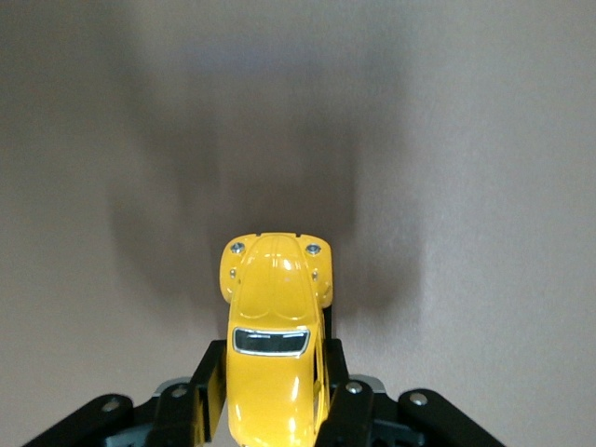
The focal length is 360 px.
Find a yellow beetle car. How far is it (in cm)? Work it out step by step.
Position in the image: (276, 275)
Edges: (227, 339), (322, 339)
Size in the image = 322 - 227 = 95 px
Physical size: about 3.4 cm
Depth = focal length * physical size / size in the image = 360 * 3.4 / 95 = 12.9 cm
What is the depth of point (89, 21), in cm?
15.1
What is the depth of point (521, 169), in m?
0.144
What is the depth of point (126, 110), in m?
0.156
